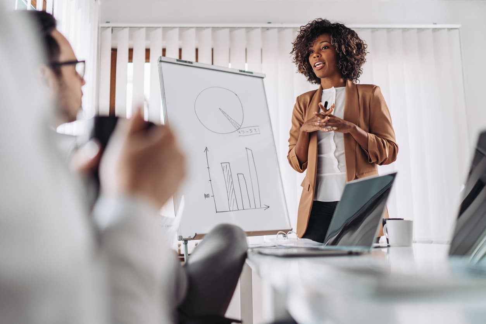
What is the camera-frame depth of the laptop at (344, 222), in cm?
90.3
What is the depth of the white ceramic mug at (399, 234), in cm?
108.1
